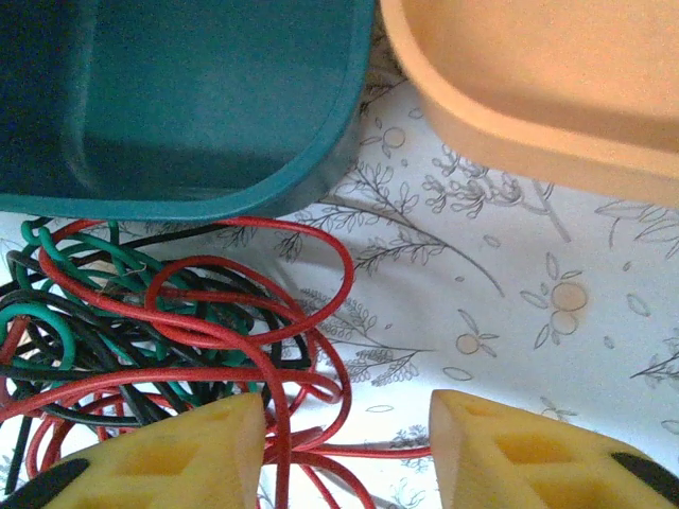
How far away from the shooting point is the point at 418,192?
6.73 inches

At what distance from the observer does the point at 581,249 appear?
159 mm

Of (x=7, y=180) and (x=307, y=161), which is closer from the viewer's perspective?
(x=307, y=161)

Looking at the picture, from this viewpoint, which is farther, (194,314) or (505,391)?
(505,391)

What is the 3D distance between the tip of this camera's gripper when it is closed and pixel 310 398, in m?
0.082

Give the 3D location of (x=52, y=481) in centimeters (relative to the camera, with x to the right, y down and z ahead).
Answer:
(-4.2, 3.3, 5.9)

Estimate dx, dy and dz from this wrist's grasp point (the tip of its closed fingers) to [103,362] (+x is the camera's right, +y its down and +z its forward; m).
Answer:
(-0.064, -0.007, 0.015)

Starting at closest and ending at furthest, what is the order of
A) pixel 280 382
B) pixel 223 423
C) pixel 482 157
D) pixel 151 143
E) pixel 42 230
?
pixel 223 423
pixel 280 382
pixel 42 230
pixel 482 157
pixel 151 143

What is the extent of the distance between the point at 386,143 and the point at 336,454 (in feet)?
0.423

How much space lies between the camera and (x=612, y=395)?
5.99 inches

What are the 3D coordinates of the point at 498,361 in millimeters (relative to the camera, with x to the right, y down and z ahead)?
(60, 41, 160)

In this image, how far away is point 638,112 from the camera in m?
0.156

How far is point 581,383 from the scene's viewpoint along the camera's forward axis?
0.506ft

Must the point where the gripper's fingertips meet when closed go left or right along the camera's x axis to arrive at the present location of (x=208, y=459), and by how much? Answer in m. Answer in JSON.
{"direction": "left", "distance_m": 0.022}

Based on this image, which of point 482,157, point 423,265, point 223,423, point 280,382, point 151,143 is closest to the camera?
point 223,423

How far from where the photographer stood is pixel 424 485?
0.525 feet

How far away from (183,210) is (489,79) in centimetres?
13.1

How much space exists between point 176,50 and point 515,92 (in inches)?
6.00

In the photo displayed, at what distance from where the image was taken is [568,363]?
15.6 cm

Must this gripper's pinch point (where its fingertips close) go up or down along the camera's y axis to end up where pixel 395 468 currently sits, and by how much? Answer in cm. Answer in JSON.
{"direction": "down", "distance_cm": 4.9}

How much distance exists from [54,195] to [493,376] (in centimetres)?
19.8

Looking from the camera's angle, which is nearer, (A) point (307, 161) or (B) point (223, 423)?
(B) point (223, 423)

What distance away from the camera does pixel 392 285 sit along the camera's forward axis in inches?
6.67

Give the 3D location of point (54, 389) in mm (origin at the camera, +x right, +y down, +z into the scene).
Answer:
(-72, 34, 102)

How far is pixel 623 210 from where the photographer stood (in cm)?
15.7

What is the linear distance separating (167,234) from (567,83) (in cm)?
17.6

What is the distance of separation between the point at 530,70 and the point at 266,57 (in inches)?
4.41
